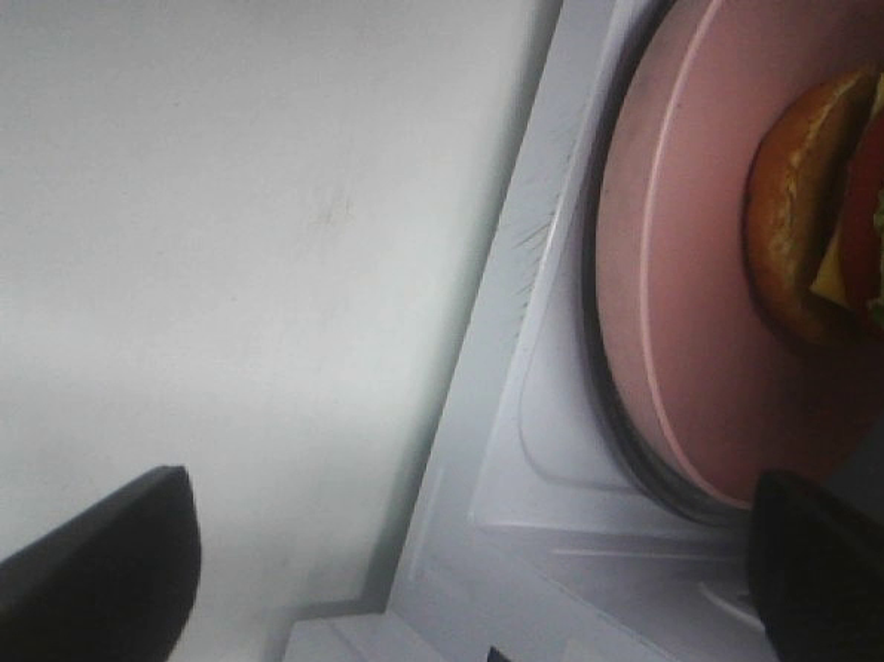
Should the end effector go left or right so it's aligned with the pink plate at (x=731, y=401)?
right
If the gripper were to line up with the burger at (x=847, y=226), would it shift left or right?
right
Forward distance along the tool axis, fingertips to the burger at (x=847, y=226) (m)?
0.143 m
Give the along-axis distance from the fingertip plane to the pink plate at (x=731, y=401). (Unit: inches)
6.4 in
